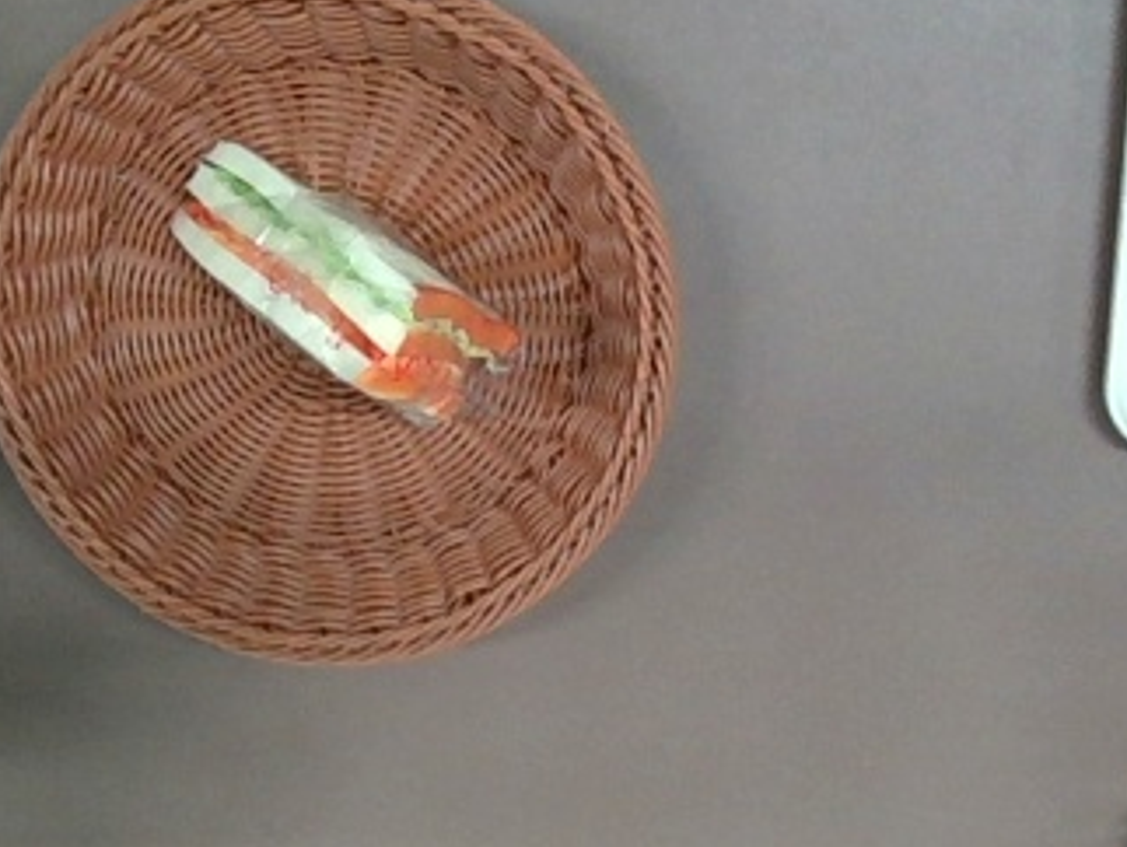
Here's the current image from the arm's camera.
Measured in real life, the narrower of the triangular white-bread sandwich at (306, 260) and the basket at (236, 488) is the triangular white-bread sandwich.
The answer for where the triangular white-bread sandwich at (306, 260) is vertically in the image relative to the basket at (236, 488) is up.
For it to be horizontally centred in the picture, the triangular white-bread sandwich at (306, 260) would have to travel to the right.
